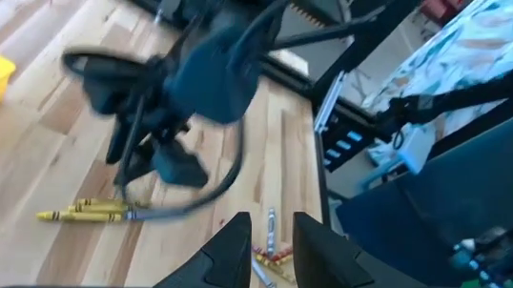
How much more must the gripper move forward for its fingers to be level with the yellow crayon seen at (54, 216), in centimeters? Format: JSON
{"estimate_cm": 22.0}
